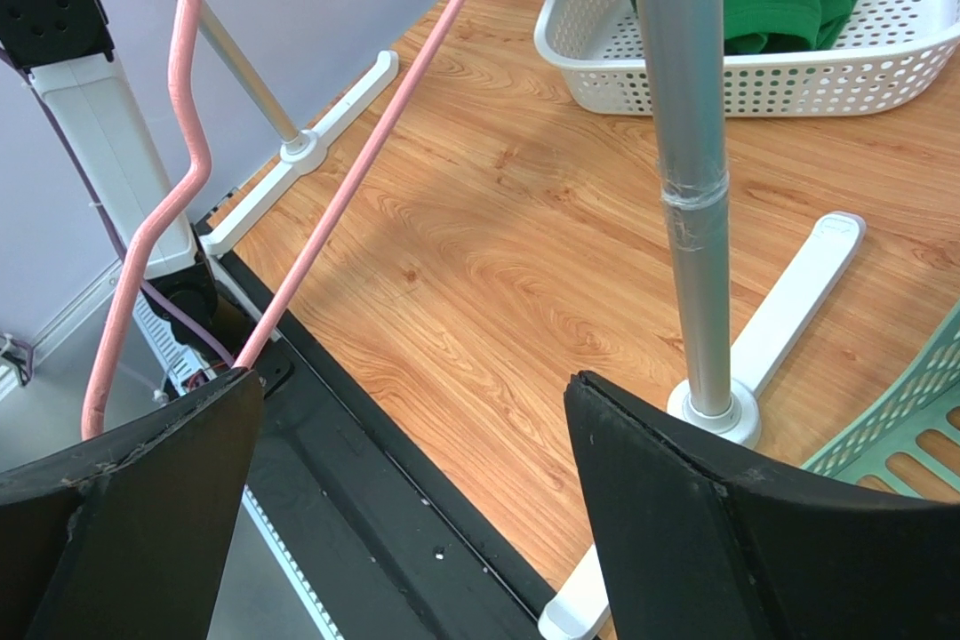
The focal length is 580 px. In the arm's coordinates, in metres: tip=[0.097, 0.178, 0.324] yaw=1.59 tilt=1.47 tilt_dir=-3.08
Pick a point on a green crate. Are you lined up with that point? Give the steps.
Green crate: pixel (886, 438)
Spot straight below the gripper: (589, 574)
Gap right in the image ≈ 0.196 m
Gap up in the image ≈ 0.065 m
Image right, in the arm's axes = (cos(yaw), sin(yaw)) = (cos(1.59), sin(1.59)) = (-0.019, 1.000)
Image up, in the arm's axes = (-sin(yaw), cos(yaw)) = (-1.000, -0.019)
Move = gap right × image right + gap up × image up = 0.196 × (-0.019, 1.000) + 0.065 × (-1.000, -0.019) = (-0.069, 0.195) m
Target = tip + move = (0.097, 0.178) + (-0.069, 0.195) = (0.028, 0.373) m
Distance to move = √((-0.069)² + 0.195²) = 0.207 m
Lined up (within 0.02 m)? 0.207 ≥ 0.02, so no
